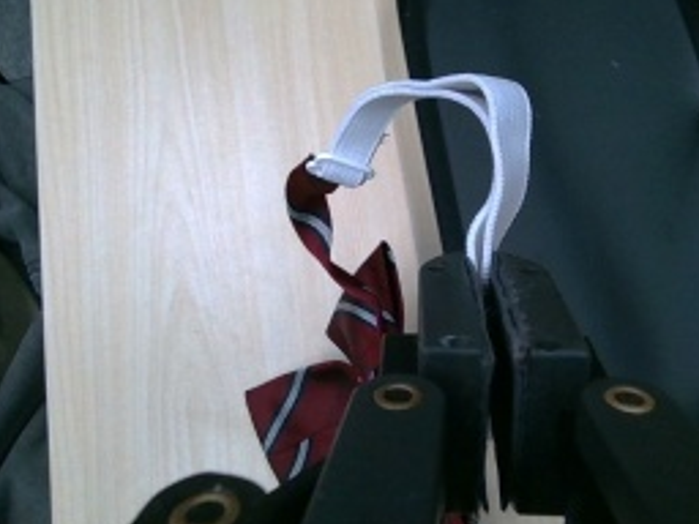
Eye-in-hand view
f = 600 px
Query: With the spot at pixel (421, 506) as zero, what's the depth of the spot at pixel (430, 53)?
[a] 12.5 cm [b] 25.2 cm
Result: b
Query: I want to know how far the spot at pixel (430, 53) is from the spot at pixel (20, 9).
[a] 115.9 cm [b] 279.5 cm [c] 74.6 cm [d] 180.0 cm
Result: a
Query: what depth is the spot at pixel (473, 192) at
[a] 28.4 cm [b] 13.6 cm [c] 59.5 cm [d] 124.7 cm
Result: a
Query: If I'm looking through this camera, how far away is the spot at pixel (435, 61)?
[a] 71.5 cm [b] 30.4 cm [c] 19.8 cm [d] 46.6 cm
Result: b
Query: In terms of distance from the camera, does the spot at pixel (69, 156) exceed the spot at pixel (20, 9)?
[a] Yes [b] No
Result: b
